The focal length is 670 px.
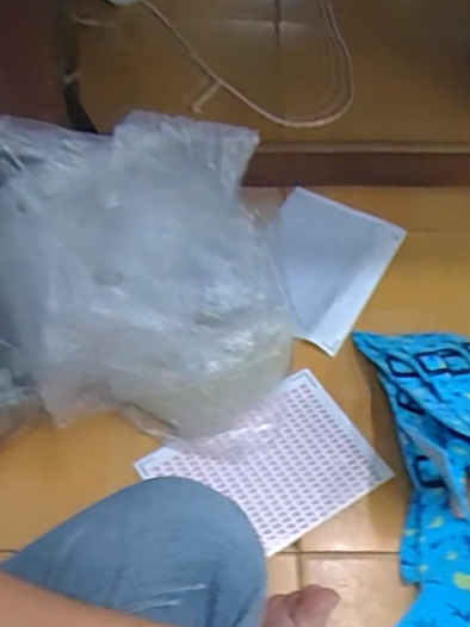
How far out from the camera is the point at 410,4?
4.395ft

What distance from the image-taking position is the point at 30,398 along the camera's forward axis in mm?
602

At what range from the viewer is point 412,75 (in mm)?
1344

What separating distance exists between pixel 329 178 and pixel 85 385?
0.954 feet

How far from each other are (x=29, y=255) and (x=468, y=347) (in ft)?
1.454

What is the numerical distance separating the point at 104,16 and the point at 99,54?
0.093 meters

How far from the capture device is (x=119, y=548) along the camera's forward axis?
38.3 centimetres

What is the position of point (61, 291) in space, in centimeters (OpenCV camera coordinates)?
(-13.5, -1.4, 53.5)

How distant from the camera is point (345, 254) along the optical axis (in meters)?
0.791

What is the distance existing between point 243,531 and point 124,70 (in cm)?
77.1

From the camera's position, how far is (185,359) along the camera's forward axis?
24.93 inches

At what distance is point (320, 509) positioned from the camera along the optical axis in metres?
0.637

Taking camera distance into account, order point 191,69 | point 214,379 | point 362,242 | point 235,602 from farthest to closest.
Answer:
point 191,69
point 362,242
point 214,379
point 235,602

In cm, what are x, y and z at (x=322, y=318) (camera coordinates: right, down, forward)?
(9.5, 0.9, 73.7)

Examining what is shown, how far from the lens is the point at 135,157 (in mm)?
538

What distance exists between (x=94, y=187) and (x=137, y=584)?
0.314m

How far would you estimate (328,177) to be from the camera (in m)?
0.638

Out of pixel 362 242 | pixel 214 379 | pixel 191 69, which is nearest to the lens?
pixel 214 379

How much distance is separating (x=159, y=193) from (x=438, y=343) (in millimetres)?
330

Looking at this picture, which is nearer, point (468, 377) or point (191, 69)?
point (468, 377)

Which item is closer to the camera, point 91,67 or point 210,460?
point 210,460

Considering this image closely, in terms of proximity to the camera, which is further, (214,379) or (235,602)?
(214,379)

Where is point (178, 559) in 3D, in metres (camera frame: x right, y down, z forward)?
(-0.034, 0.147, 0.380)
